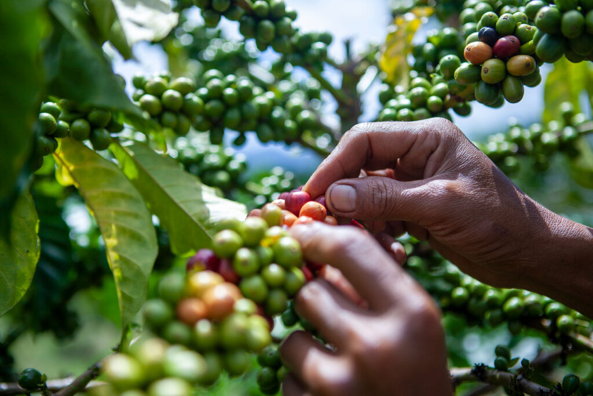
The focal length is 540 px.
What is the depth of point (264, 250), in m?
0.226
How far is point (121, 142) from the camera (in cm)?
32.0
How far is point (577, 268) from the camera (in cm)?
30.3
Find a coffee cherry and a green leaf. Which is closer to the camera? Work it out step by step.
Coffee cherry: at (183, 364), depth ≈ 19.0 cm
Green leaf: at (114, 221), depth ≈ 28.7 cm
Compare the depths: 19.0 < 28.7
Answer: coffee cherry
